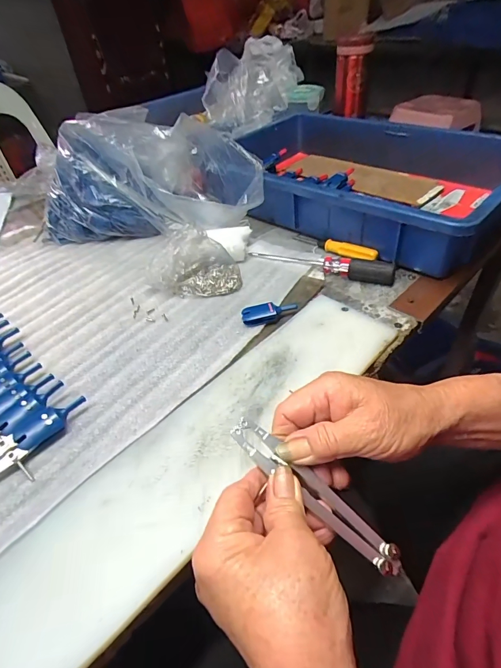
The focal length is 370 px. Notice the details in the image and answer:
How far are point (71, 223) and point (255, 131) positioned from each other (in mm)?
363

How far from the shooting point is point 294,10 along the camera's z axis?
7.293ft

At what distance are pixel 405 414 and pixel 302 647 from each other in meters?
0.124

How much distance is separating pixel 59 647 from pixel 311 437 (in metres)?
0.176

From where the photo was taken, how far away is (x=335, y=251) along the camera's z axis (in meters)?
0.472

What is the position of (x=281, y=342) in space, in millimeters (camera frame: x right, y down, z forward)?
(30, 8, 353)

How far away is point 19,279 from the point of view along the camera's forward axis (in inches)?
19.07

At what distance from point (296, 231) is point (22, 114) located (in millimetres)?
1071

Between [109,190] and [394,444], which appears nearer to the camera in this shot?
[394,444]

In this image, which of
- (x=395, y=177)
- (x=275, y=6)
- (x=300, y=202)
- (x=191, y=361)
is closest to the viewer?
(x=191, y=361)

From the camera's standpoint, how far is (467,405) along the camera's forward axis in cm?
23.2

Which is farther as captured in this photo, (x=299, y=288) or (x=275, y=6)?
(x=275, y=6)

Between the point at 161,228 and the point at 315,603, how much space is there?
489 millimetres

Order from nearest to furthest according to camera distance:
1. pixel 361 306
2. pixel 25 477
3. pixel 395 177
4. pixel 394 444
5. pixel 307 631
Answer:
pixel 307 631 → pixel 394 444 → pixel 25 477 → pixel 361 306 → pixel 395 177

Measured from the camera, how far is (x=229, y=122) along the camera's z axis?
69.0cm

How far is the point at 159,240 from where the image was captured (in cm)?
52.4

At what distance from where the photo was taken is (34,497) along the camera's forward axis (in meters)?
0.263

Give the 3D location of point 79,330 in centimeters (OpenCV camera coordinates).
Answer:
(-18.5, -0.4, 39.9)

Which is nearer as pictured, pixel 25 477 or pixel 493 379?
pixel 493 379

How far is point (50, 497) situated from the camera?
0.854ft

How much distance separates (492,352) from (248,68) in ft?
3.645

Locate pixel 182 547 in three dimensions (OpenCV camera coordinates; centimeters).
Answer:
(-4.2, 13.2, 22.8)

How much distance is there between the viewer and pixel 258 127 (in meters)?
0.669
